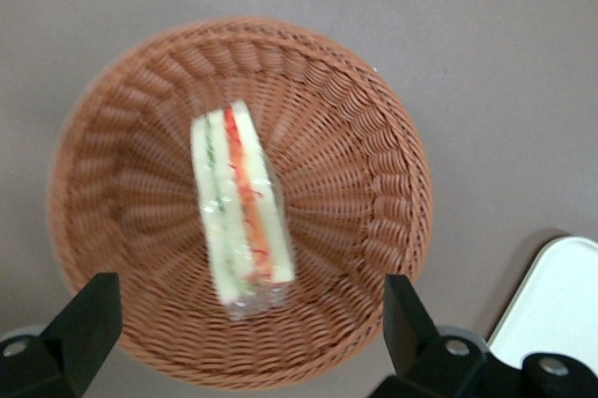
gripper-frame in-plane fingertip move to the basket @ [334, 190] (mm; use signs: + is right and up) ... [+53, -29]
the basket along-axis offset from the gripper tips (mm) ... 217
